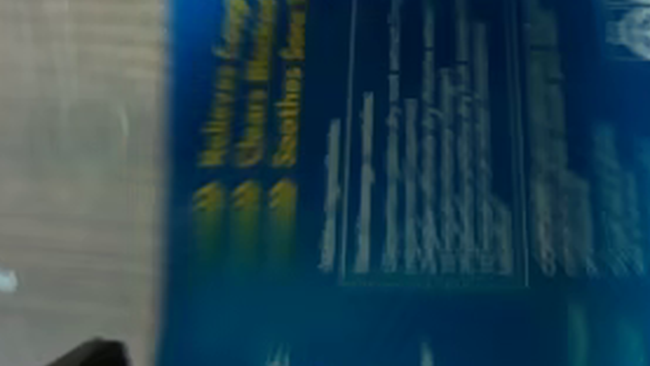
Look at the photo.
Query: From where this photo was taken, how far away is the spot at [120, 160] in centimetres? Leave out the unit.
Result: 21.9
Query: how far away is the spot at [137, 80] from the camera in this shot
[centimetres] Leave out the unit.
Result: 20.9
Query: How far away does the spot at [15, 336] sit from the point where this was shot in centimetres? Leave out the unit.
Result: 24.9
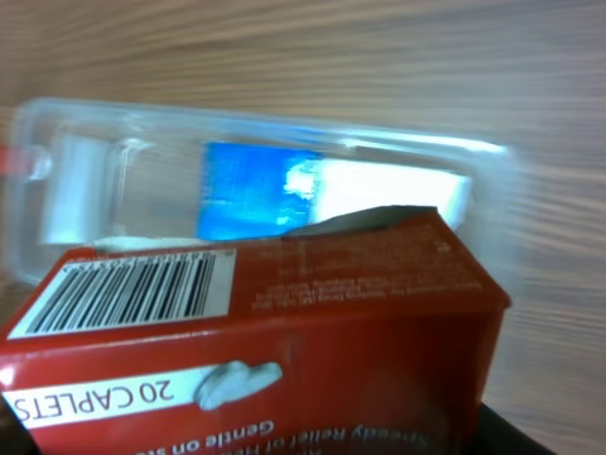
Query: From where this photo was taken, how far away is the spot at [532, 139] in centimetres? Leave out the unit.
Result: 28.9
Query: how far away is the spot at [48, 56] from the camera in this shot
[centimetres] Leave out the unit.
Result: 38.3
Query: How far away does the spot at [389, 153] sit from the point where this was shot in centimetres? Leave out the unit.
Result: 31.1
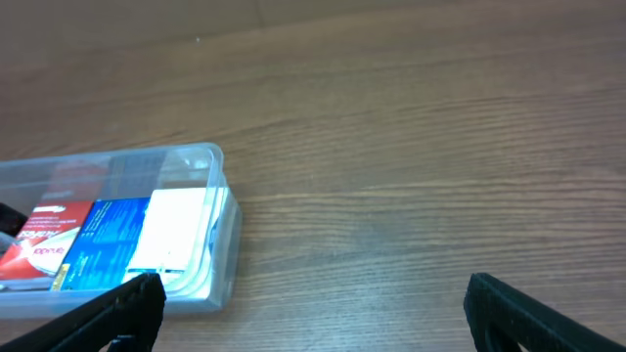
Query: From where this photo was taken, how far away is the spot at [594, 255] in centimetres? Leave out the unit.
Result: 27.5
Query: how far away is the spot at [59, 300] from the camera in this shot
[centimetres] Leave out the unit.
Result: 27.2
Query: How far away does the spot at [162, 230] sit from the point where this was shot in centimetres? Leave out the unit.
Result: 30.0
